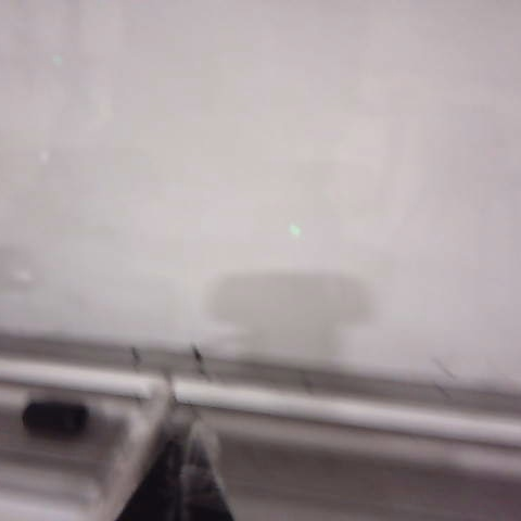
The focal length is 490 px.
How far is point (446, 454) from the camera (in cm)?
27.4
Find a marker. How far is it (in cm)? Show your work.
Pixel: (56, 417)
Opposite edges: (22, 420), (88, 420)
Size in the image = 88 − 22 = 66 px
Real size ≈ 3.8 cm
Depth = focal length × real size ÷ size in the image = 490 × 3.8 ÷ 66 = 28.2 cm
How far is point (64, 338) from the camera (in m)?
0.302
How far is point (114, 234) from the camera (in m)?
0.264
